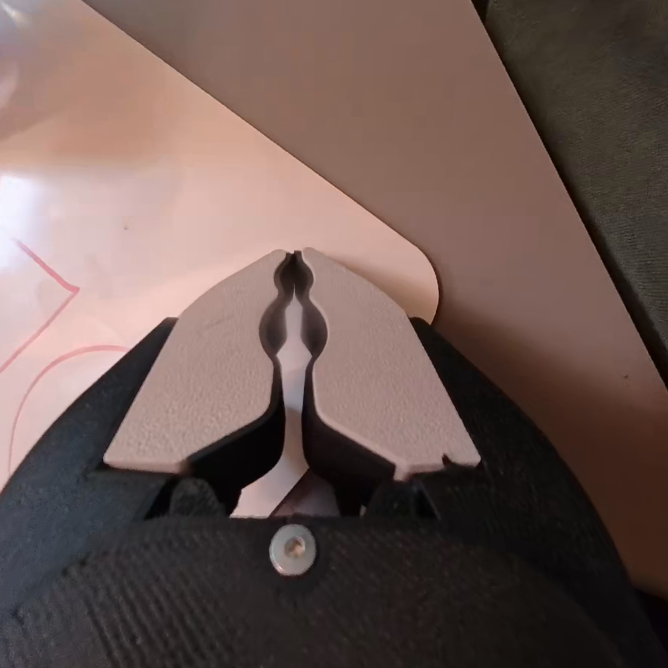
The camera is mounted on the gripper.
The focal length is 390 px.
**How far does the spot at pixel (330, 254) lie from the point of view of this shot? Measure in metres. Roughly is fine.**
The range from the camera to the spot at pixel (330, 254) is 0.15 metres.

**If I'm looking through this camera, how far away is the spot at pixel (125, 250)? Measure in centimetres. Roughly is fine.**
The range from the camera to the spot at pixel (125, 250) is 15 centimetres.

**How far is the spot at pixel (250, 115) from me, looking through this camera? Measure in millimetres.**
The depth of the spot at pixel (250, 115) is 150 millimetres.

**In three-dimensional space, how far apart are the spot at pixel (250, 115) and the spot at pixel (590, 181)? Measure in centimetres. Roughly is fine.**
Going straight from the spot at pixel (250, 115) to the spot at pixel (590, 181) covers 13 centimetres.

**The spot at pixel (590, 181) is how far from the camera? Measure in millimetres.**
The distance from the camera to the spot at pixel (590, 181) is 136 millimetres.

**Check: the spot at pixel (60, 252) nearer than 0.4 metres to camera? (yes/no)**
Yes.

